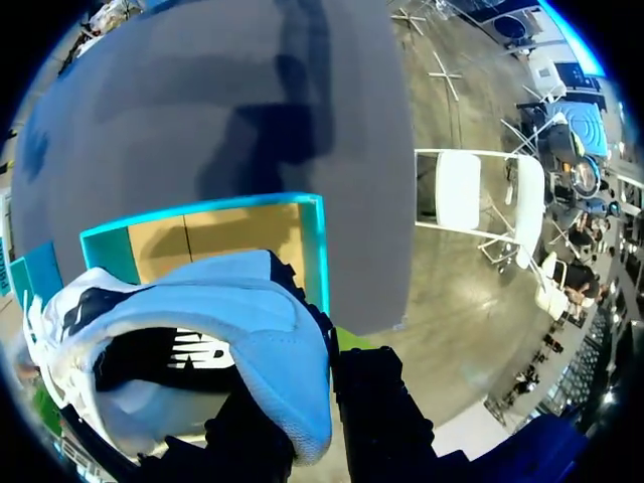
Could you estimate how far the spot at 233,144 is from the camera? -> 31.0 cm
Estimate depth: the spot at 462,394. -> 247.1 cm
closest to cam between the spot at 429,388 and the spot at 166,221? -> the spot at 166,221
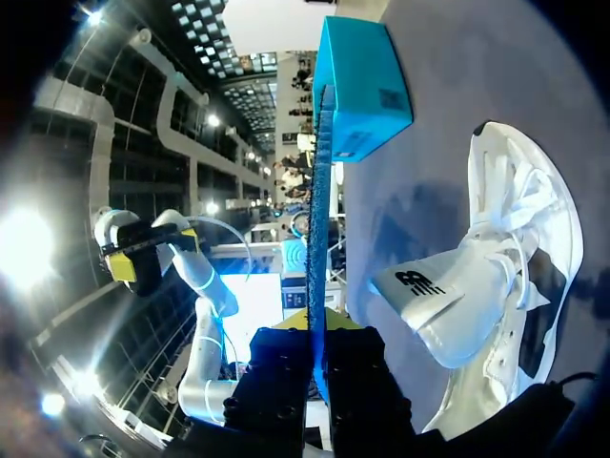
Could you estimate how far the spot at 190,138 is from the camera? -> 508.7 cm
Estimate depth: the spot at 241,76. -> 532.2 cm
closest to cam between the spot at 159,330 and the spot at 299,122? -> the spot at 159,330
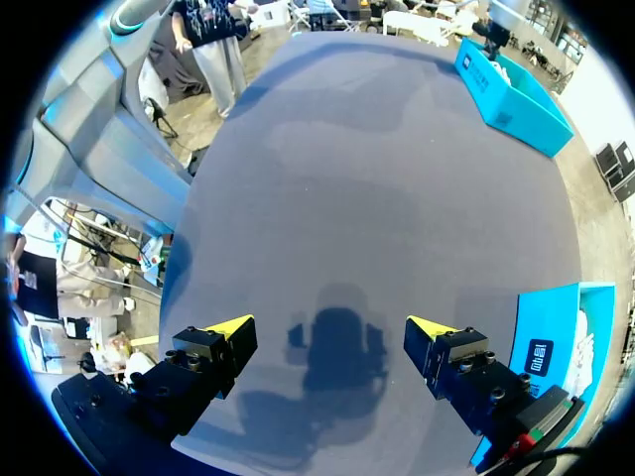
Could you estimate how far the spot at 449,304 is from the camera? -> 26.0 cm
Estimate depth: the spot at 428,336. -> 8.5 cm
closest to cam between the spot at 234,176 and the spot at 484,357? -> the spot at 484,357
